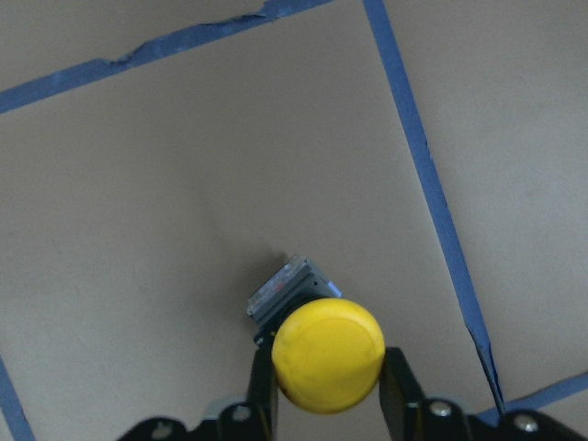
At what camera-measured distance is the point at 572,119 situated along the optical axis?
0.728 feet

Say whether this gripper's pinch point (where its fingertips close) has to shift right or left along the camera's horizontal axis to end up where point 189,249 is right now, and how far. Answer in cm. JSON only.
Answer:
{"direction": "left", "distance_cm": 6.5}

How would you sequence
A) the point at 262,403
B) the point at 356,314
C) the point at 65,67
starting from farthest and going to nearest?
the point at 65,67 → the point at 356,314 → the point at 262,403

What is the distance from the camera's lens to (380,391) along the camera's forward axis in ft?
0.503

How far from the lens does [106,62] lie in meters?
0.207

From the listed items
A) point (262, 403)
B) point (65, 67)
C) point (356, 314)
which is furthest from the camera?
point (65, 67)

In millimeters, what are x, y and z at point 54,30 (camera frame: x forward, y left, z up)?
(204, 116, 91)

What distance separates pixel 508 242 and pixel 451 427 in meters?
0.147

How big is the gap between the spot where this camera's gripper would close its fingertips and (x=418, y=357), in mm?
87

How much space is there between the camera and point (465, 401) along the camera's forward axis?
230 mm

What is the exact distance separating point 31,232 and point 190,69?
0.369ft

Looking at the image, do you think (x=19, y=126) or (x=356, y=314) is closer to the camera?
(x=356, y=314)

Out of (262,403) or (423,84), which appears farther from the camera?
(423,84)

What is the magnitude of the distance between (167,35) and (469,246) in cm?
18.6

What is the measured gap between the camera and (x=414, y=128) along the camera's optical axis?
218 millimetres

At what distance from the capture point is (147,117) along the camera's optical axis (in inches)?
8.25

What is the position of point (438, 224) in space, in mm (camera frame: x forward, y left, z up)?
(222, -74, -2)

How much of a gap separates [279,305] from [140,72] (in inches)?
5.16

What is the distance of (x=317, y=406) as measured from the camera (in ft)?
0.466

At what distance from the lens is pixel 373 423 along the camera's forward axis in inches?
8.99

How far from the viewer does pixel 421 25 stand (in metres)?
0.214

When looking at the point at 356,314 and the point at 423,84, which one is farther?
the point at 423,84

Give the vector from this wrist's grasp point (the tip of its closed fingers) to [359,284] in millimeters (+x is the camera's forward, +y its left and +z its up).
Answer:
(62, -21, 24)

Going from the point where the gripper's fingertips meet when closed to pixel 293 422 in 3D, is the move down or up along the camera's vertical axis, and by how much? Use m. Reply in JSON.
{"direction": "down", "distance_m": 0.049}

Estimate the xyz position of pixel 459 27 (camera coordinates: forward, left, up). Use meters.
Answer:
(0.215, -0.083, 0.098)

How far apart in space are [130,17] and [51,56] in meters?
0.042

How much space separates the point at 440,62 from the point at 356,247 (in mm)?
103
